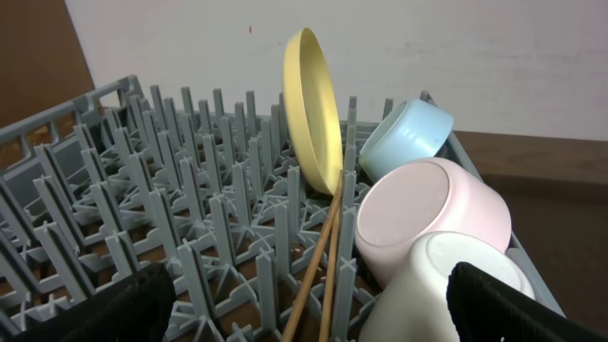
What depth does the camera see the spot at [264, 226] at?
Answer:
Relative to the camera, the spot at [264, 226] sits at a depth of 33.3 cm.
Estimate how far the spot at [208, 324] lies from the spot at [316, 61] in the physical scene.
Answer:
Taking depth into account, the spot at [316, 61] and the spot at [208, 324] are 29.9 cm apart.
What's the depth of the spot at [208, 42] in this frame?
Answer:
Relative to the camera, the spot at [208, 42] sits at a depth of 57.4 cm.
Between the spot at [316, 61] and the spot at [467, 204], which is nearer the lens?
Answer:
Looking at the spot at [467, 204] and the spot at [316, 61], the camera sits closer to the spot at [467, 204].
